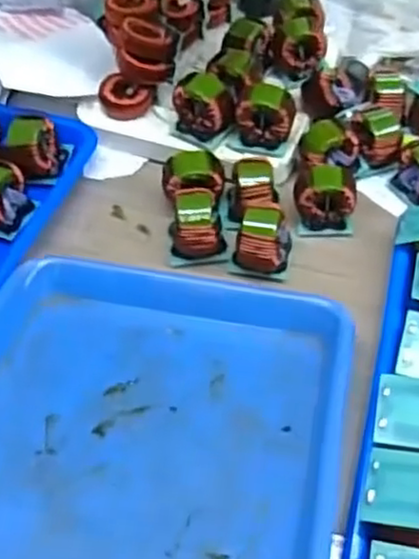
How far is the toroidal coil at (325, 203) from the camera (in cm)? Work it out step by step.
Opposite edges: (325, 163), (325, 235)
Physical span ≈ 5.8 cm
Span in the image = 235 − 163 = 72 px
Focal length ≈ 680 px
Depth = focal length × physical span / span in the image = 680 × 5.8 / 72 = 54.8 cm
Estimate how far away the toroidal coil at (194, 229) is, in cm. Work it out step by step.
Opposite edges: (198, 188), (198, 261)
Physical span ≈ 5.6 cm
Span in the image = 261 − 188 = 73 px
Depth = focal length × physical span / span in the image = 680 × 5.6 / 73 = 52.2 cm
